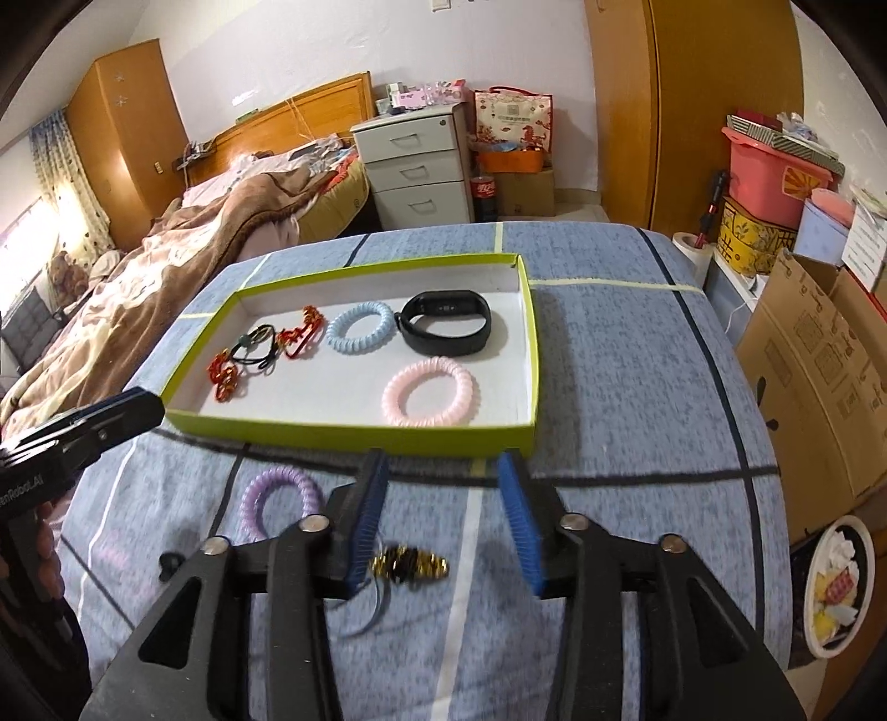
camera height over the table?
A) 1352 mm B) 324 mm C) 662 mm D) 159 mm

D)

